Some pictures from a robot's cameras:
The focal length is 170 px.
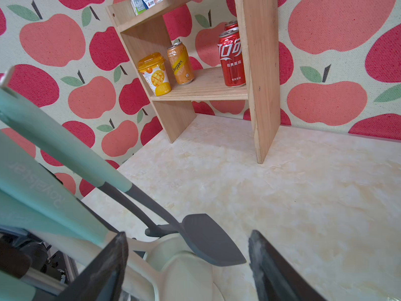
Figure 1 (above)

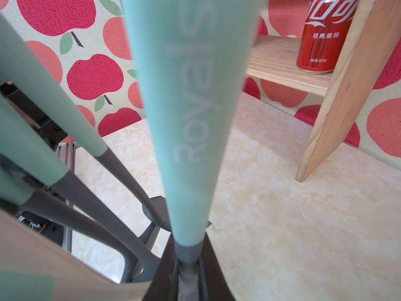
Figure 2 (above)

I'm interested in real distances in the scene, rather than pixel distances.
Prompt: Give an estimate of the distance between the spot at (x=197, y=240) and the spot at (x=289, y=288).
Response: 31.4 centimeters

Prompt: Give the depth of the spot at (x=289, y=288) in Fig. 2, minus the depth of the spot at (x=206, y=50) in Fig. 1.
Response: -37.1 centimeters

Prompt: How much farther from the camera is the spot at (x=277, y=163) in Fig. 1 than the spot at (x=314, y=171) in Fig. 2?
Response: 7.7 centimeters

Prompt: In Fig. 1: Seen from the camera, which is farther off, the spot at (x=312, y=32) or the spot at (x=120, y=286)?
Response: The spot at (x=312, y=32)

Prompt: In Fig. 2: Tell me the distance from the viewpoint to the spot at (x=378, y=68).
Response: 34.0 centimeters

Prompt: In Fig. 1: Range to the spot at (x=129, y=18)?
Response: 49.8 centimeters

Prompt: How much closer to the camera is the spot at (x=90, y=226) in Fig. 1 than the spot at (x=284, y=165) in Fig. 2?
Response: 33.3 centimeters

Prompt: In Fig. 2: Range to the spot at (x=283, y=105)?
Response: 63.0 centimeters

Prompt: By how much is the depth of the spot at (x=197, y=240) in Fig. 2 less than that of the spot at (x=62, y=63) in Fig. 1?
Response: 47.2 centimeters

